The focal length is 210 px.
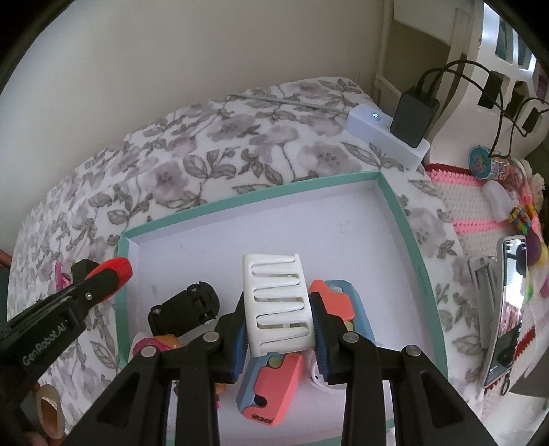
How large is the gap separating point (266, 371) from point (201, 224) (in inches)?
6.15

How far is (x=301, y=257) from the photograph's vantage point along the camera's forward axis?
193 mm

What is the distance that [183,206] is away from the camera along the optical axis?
0.233 m

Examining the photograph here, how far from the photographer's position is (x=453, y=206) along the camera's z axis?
210 millimetres

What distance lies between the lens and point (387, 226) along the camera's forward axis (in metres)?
0.195

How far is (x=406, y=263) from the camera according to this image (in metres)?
0.173

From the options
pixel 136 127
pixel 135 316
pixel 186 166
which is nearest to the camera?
pixel 135 316

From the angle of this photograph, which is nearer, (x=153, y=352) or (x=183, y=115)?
(x=153, y=352)

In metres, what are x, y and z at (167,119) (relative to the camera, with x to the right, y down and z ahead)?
(-0.216, -0.239, 0.322)

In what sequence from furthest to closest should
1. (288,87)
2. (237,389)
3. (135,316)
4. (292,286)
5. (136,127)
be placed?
1. (136,127)
2. (288,87)
3. (135,316)
4. (237,389)
5. (292,286)

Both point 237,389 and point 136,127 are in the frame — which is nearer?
point 237,389

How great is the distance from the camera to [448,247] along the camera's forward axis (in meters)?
0.180

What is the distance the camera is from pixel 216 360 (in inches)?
2.66

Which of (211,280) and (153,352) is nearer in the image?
(153,352)

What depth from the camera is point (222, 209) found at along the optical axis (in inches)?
7.84

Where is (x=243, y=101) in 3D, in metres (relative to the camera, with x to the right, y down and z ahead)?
(-0.062, -0.248, 0.310)

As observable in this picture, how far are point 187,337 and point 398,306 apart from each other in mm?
196

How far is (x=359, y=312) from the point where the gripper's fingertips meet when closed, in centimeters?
5.6

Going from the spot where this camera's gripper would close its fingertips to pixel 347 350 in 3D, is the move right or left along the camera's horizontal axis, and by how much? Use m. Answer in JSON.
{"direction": "right", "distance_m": 0.025}

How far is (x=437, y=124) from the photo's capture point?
18.6cm

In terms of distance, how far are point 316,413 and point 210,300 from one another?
136 mm

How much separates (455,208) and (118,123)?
0.666 metres

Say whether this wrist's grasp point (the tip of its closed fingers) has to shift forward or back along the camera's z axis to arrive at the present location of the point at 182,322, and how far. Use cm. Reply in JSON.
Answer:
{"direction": "forward", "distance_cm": 2.5}

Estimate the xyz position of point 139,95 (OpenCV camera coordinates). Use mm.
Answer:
(-297, -312, 295)

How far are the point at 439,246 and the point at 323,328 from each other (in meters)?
0.188

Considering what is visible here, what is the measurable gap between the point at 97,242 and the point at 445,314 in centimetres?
45.6

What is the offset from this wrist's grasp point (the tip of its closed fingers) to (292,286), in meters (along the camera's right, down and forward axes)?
(0.006, -0.015, -0.030)
